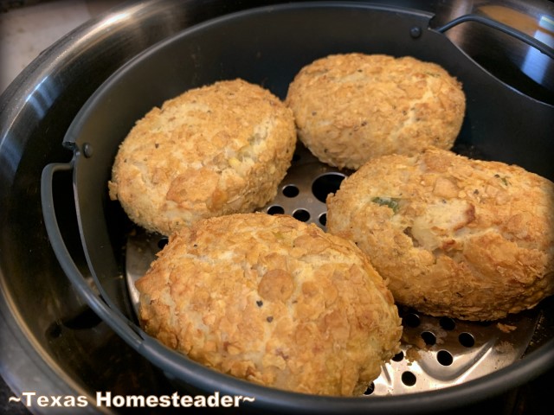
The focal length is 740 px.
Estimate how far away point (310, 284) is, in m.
0.260
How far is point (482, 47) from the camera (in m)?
0.366
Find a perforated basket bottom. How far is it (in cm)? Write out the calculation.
Location: (420, 335)
Opposite edges: (136, 232), (503, 367)
Size in pixels = √((503 - 136)² + (367 - 232)²) = 391 px
Physical size ≈ 15.8 cm
Depth = focal length × physical size / size in pixels = 740 × 15.8 / 391 = 29.9 cm
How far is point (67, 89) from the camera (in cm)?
33.2
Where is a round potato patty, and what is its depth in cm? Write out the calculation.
Location: (271, 303)
Opposite edges: (149, 270), (398, 337)
Size in pixels = √((398 - 149)² + (337 - 270)²) = 258 px
Physical size ≈ 9.1 cm
Depth = focal length × physical size / size in pixels = 740 × 9.1 / 258 = 26.1 cm
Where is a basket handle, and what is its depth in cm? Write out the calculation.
Location: (74, 270)
Opposite edges: (42, 171), (136, 349)
Size in pixels = √((136 - 42)² + (349 - 171)²) = 201 px
Physical size ≈ 6.6 cm
Depth = focal length × physical size / size in pixels = 740 × 6.6 / 201 = 24.3 cm
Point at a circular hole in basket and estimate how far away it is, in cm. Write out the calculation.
Location: (326, 185)
Opposite edges: (313, 194), (342, 174)
Size in pixels = √((342 - 313)² + (194 - 174)²) = 35 px
Physical size ≈ 1.7 cm
Depth = focal length × physical size / size in pixels = 740 × 1.7 / 35 = 35.9 cm
